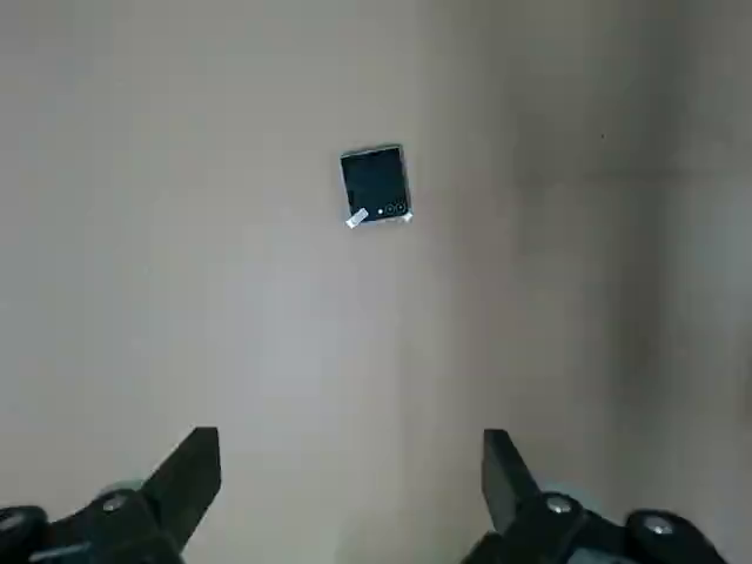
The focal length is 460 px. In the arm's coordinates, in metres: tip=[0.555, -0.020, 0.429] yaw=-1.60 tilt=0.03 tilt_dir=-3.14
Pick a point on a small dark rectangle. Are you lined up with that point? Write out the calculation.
Small dark rectangle: at (371, 170)
Spot straight below the gripper: (376, 275)
Offset right in the image ≈ -0.006 m
Offset up in the image ≈ 0.129 m
Image right, in the arm's axes = (cos(yaw), sin(yaw)) = (cos(-1.60), sin(-1.60)) = (-0.029, -1.000)
Image up, in the arm's axes = (-sin(yaw), cos(yaw)) = (1.000, -0.029)
Move = offset right × image right + offset up × image up = -0.006 × (-0.029, -1.000) + 0.129 × (1.000, -0.029) = (0.129, 0.002) m
New position = tip + move = (0.555, -0.020) + (0.129, 0.002) = (0.684, -0.018) m
Distance to move = √(0.129² + 0.002²) = 0.129 m
Lined up (within 0.02 m)? 0.129 ≥ 0.02, so no
